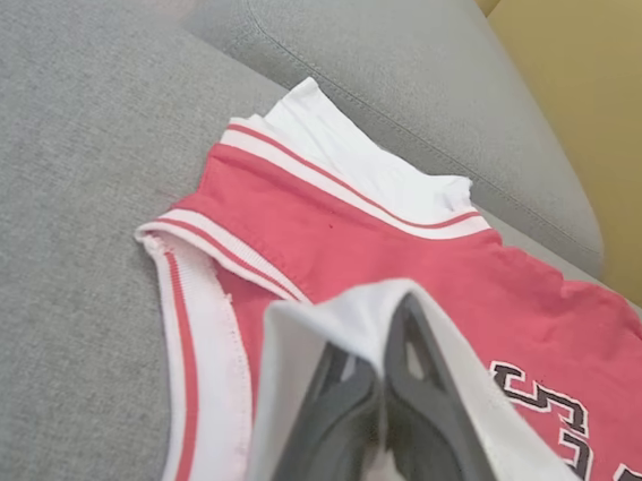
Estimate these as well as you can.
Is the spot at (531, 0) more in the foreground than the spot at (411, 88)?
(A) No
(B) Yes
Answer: A
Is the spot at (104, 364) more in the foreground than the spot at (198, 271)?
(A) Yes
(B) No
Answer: A
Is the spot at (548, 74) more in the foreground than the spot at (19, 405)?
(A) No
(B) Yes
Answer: A
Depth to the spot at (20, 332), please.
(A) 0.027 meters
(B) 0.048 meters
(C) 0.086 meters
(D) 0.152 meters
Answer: D
